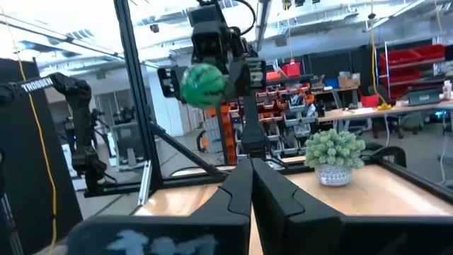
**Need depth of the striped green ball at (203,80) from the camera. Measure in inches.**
11.9 in

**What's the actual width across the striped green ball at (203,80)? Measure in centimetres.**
5.8 cm

